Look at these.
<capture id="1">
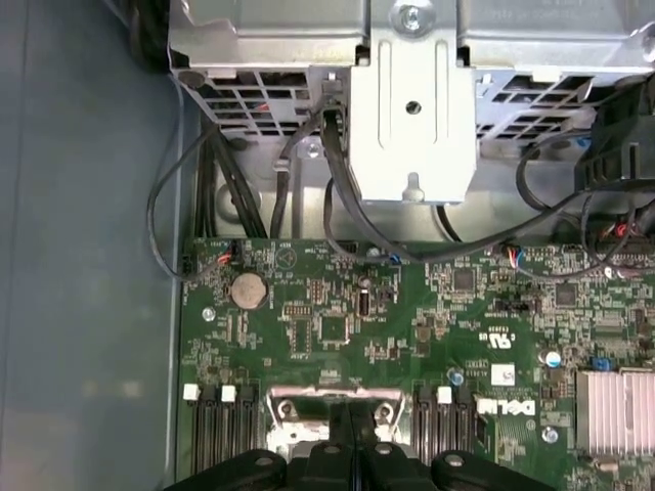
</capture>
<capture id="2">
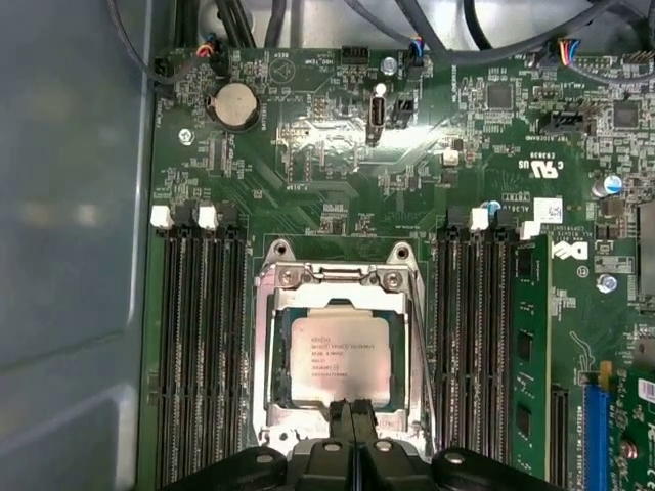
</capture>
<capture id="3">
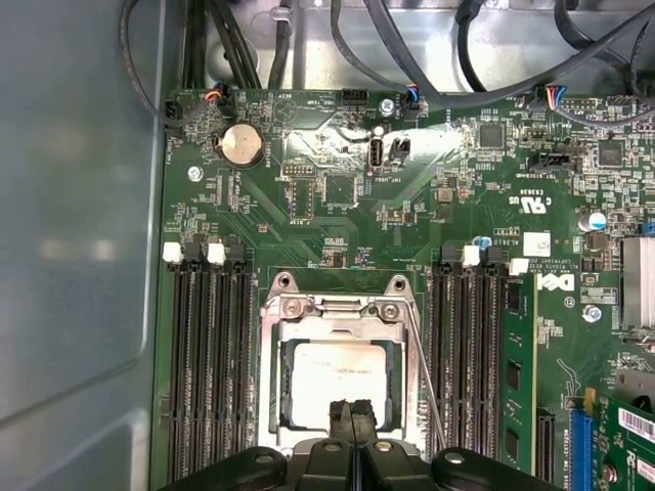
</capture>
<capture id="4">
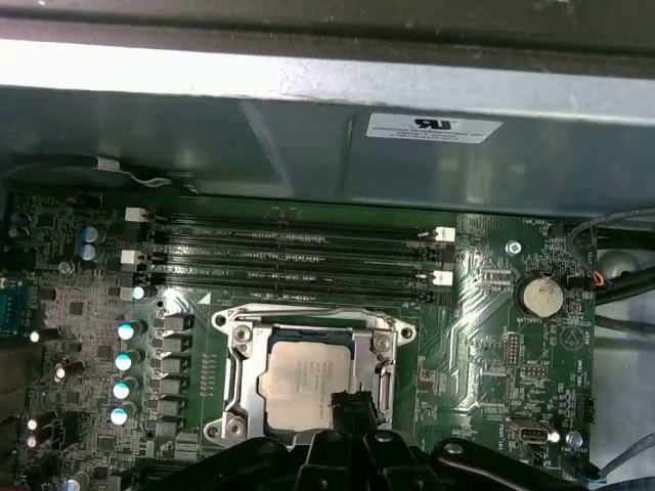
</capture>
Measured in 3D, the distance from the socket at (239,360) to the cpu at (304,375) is 3.3 cm.
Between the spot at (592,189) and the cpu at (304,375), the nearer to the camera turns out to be the spot at (592,189).
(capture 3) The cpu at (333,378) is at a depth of 18.7 cm.
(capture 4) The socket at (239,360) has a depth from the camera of 20.0 cm.
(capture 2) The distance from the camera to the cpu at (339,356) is 17.6 cm.
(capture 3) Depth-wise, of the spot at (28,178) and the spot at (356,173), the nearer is the spot at (28,178).
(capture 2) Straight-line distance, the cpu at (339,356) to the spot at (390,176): 8.4 cm.
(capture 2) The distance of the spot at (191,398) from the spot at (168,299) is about 4.5 cm.
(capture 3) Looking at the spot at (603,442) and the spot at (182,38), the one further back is the spot at (182,38).
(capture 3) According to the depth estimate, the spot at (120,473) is 17.9 cm from the camera.
